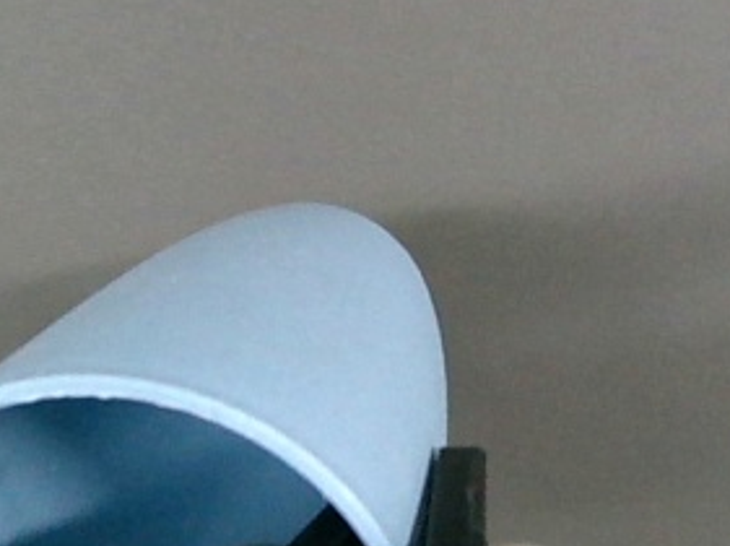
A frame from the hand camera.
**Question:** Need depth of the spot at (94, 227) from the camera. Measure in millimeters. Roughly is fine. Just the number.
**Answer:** 297

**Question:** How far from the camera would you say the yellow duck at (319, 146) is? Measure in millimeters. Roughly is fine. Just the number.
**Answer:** can't see any yellow duck

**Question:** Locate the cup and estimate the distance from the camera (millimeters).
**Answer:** (253, 341), 157mm

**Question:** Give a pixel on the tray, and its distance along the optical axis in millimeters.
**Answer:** not visible

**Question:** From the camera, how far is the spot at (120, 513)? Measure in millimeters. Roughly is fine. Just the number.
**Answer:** 210

